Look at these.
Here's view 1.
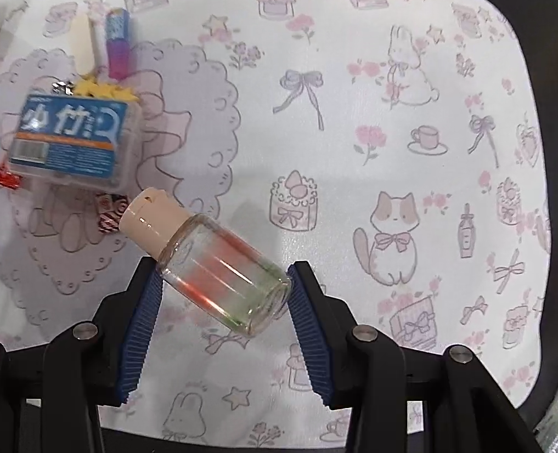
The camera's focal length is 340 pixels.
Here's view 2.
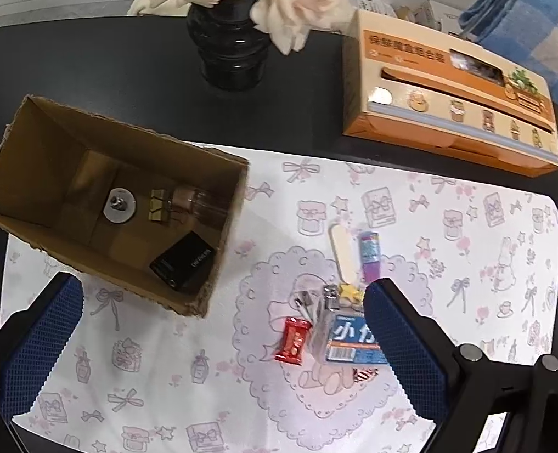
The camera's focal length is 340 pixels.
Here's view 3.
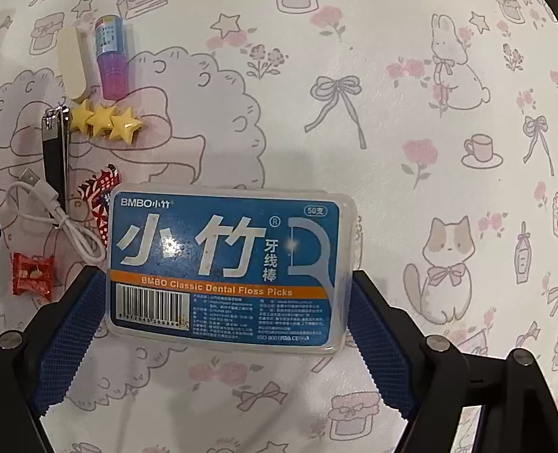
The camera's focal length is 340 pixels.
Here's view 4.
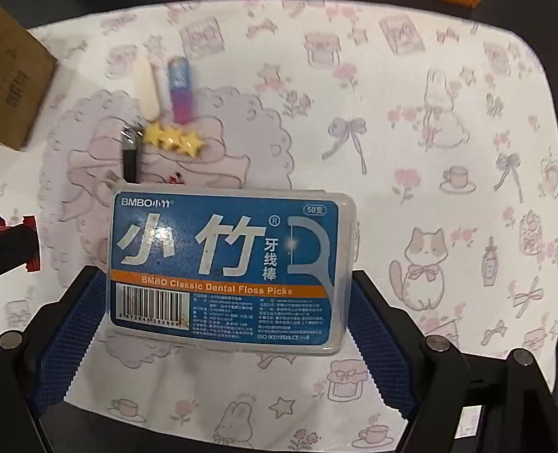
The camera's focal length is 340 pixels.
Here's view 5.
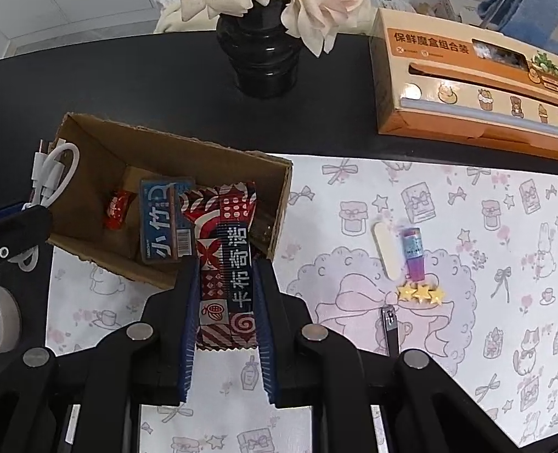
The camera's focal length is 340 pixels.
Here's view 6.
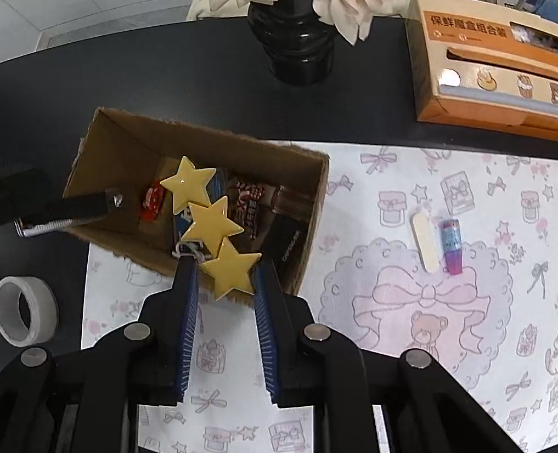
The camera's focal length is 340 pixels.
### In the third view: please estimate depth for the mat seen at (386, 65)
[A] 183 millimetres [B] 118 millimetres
[A]

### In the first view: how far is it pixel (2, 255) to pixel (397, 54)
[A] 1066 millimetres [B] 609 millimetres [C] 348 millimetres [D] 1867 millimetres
[C]

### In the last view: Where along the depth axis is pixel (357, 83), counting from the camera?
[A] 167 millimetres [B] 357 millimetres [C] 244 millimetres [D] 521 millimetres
[B]

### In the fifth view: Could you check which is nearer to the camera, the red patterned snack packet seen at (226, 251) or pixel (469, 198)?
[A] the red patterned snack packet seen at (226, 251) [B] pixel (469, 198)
[A]

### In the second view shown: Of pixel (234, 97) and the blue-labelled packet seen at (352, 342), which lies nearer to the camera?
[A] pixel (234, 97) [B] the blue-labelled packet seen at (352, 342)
[B]

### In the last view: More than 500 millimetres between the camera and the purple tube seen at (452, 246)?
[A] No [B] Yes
[A]

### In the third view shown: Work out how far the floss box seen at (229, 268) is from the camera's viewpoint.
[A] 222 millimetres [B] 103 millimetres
[B]

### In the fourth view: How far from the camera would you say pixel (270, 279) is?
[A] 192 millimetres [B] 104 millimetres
[B]

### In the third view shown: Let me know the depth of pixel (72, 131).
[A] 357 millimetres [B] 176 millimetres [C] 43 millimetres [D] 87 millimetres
[B]

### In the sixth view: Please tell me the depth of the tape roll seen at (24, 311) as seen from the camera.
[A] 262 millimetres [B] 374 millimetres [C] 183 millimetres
[B]

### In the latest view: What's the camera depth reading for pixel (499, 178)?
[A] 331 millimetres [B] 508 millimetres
[A]

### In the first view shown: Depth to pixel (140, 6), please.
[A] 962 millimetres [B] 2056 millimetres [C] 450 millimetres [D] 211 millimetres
[D]

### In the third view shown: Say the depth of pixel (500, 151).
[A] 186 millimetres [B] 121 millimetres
[A]

